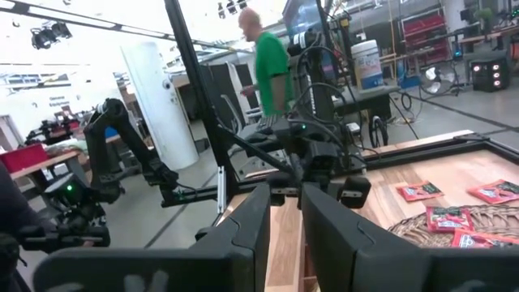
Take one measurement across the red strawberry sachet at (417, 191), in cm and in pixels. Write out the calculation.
Physical size ≈ 7.7 cm
Endpoints: (401, 194), (437, 188)
Apparent size = √((437 − 401)² + (194 − 188)²) = 36 px
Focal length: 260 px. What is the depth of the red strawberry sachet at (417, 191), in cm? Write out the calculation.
Distance = focal length × physical size ÷ apparent size = 260 × 7.7 ÷ 36 = 55.6 cm
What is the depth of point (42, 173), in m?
2.743
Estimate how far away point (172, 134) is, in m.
4.101
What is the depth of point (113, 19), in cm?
360.9
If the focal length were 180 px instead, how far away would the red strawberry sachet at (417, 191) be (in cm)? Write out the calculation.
Distance = focal length × physical size ÷ apparent size = 180 × 7.7 ÷ 36 = 38.5 cm
